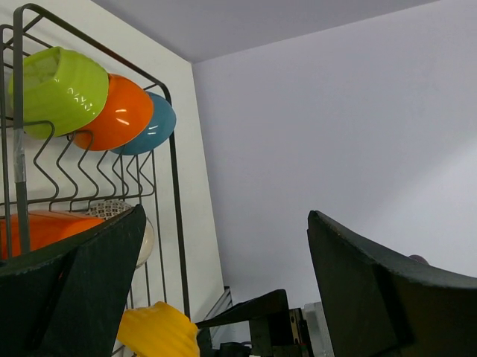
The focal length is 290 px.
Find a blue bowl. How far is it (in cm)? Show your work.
Pixel: (161, 126)
Edges: (133, 155), (166, 101)
Size in pixels = √((166 − 133)² + (155 − 101)²) = 63 px
Real size ≈ 9.5 cm
Distance from the camera = focal length × real size ÷ size in pixels = 290 × 9.5 ÷ 63 = 43.7 cm
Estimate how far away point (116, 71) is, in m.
0.54
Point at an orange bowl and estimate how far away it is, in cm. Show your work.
Pixel: (127, 114)
Edges: (99, 150), (136, 85)
Size in pixels = √((136 − 99)² + (150 − 85)²) = 75 px
Real size ≈ 9.7 cm
Distance from the camera = focal length × real size ÷ size in pixels = 290 × 9.7 ÷ 75 = 37.5 cm
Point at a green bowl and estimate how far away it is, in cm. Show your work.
Pixel: (65, 85)
Edges: (65, 50), (65, 133)
Size in pixels = 133 − 50 = 83 px
Real size ≈ 8.6 cm
Distance from the camera = focal length × real size ÷ size in pixels = 290 × 8.6 ÷ 83 = 30.0 cm
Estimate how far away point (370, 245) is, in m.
0.10
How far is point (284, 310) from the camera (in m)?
0.29
